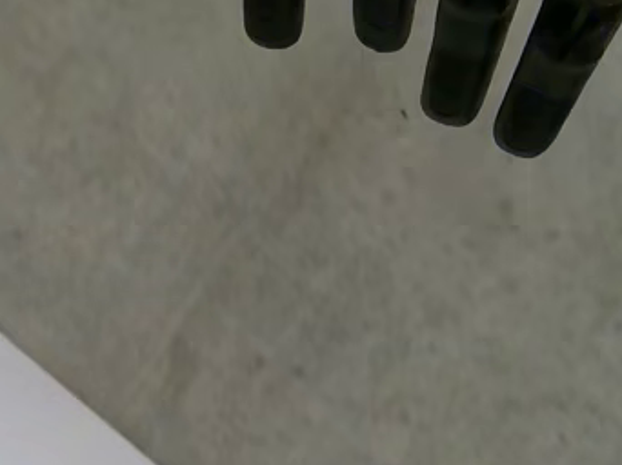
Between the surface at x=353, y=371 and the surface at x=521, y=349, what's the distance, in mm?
150
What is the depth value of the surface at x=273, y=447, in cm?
68.3
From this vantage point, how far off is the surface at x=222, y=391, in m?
0.701
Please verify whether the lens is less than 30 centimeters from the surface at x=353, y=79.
nope
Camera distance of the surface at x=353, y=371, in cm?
67.4
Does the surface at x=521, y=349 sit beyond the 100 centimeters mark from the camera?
nope
